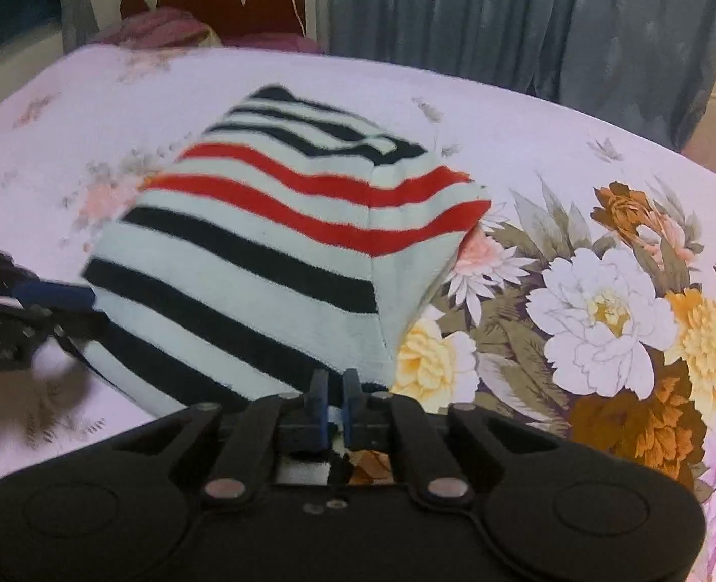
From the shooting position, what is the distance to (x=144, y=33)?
105.3 centimetres

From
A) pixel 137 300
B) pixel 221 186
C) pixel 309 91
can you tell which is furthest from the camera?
pixel 309 91

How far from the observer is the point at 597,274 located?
244 millimetres

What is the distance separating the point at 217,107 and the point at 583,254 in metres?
0.417

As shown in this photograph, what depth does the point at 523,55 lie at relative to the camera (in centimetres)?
111.1

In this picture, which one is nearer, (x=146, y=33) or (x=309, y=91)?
(x=309, y=91)

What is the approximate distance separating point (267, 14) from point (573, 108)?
1363 millimetres

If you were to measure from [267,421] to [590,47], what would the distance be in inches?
58.65

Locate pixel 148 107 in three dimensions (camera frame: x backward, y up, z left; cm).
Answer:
(-40.5, 24.8, 27.7)

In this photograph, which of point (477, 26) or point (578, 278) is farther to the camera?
point (477, 26)

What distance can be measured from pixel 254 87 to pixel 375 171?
0.304 meters

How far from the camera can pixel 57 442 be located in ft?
0.486

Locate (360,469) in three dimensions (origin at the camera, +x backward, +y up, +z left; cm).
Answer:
(-16.2, -8.3, -0.2)

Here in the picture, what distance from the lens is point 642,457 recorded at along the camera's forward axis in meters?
0.158

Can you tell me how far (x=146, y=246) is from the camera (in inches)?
8.04

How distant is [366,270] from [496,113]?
334mm

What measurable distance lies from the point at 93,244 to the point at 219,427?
0.855 ft

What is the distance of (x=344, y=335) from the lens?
17.6cm

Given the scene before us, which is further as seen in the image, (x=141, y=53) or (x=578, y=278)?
(x=141, y=53)

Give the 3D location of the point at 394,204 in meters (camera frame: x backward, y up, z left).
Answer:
(-0.220, 0.051, -0.022)

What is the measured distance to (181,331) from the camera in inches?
7.12

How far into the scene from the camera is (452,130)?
1.189 ft

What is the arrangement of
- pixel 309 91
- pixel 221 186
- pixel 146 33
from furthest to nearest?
pixel 146 33, pixel 309 91, pixel 221 186
